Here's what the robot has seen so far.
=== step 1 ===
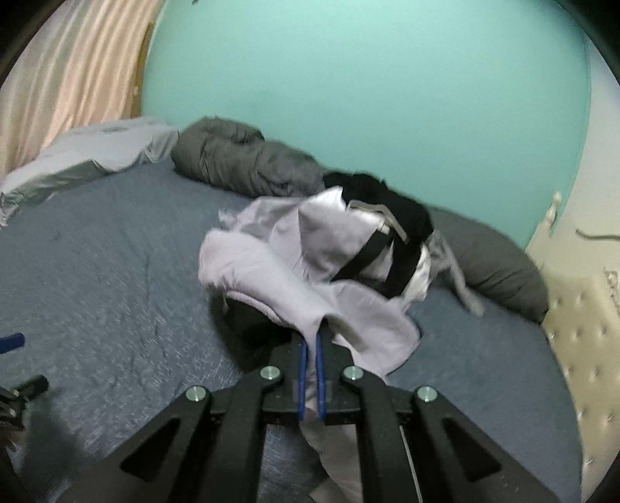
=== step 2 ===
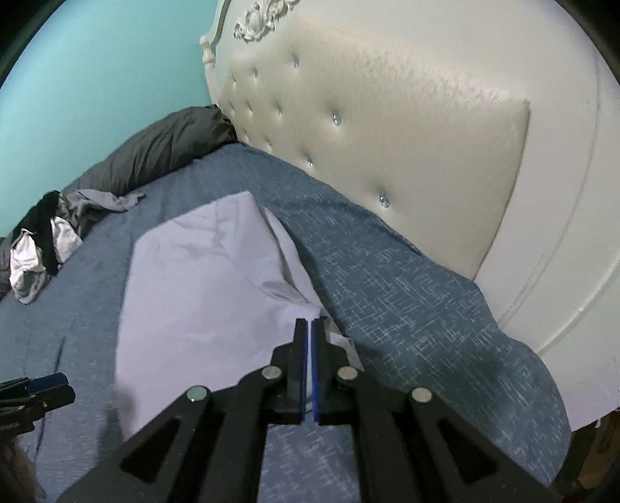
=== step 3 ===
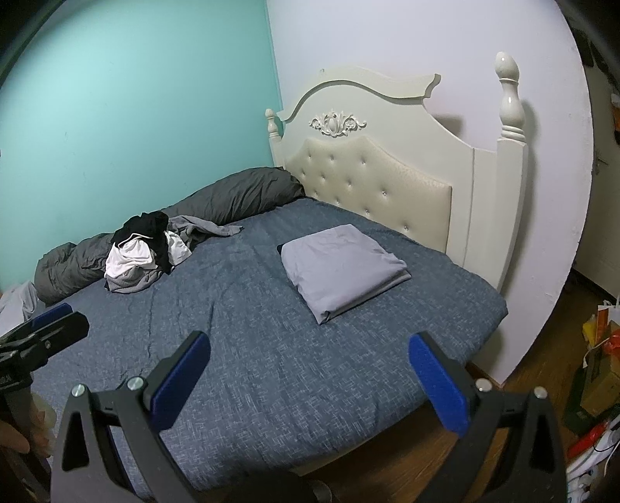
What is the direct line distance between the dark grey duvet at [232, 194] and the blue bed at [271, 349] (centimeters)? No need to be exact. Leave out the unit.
89
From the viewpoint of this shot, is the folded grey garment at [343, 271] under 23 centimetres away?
Nope
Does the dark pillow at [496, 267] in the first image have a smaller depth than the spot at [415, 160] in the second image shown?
Nope
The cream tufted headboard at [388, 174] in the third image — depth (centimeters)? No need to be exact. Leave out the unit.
69
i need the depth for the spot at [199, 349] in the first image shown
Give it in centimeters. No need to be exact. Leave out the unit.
33
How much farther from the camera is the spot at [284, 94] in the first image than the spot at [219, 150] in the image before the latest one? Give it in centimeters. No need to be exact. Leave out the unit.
20
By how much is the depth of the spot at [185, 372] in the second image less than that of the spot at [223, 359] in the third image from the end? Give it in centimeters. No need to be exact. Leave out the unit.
17
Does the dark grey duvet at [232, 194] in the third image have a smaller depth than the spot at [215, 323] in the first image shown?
Nope
